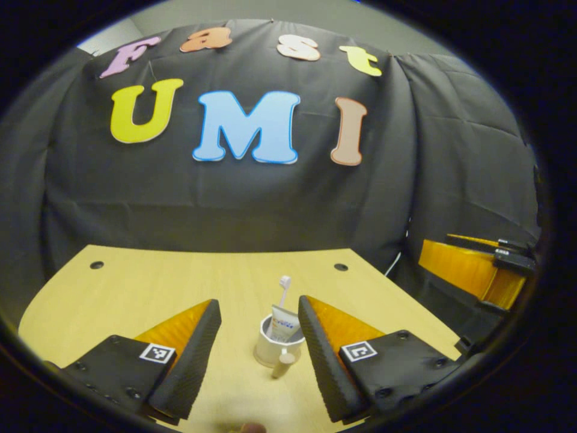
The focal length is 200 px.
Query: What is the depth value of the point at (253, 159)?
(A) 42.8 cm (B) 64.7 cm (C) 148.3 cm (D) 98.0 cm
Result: B
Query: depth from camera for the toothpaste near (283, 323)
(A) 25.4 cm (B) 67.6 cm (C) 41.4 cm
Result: A
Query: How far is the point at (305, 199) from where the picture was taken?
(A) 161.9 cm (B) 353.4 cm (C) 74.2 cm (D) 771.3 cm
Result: C
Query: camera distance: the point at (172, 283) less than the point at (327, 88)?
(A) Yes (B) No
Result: A
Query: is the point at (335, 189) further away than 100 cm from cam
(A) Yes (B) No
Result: B
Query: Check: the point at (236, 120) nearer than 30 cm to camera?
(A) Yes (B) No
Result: B
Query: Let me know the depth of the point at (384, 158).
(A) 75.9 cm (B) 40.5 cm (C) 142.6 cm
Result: A
